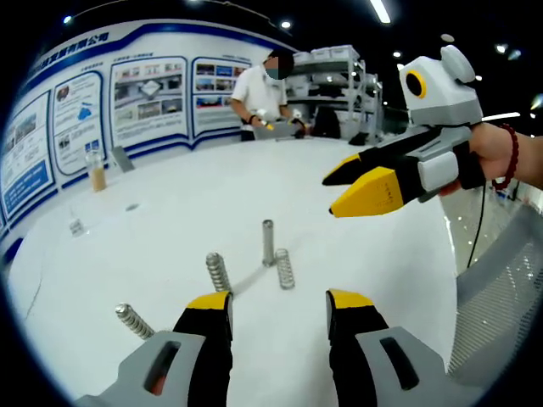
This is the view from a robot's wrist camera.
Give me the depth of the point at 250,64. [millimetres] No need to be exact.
2075 millimetres

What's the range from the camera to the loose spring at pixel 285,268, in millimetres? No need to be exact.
193 millimetres

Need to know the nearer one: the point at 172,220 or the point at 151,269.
the point at 151,269

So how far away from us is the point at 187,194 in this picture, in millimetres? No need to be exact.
397 millimetres

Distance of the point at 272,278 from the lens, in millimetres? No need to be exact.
188 millimetres

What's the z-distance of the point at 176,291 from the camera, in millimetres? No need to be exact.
162 millimetres

